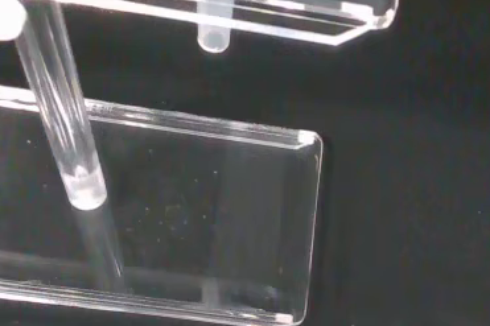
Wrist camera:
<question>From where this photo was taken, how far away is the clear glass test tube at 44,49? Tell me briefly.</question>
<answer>About 25 cm from the camera.</answer>
